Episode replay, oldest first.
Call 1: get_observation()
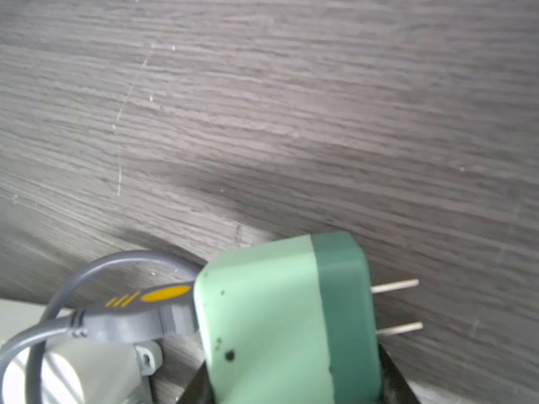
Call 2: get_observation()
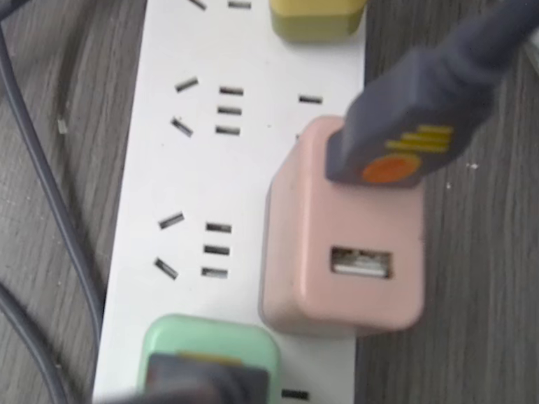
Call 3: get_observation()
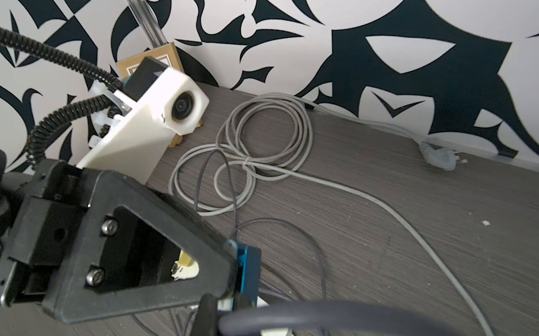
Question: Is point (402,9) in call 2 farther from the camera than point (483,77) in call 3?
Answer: no

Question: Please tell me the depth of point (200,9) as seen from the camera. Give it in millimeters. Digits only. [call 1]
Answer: 97

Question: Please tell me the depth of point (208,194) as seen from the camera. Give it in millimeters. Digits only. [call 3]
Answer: 571

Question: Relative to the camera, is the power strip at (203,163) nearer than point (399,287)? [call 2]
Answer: no

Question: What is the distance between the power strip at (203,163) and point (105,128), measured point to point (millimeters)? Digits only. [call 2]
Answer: 48

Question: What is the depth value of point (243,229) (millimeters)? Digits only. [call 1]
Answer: 105

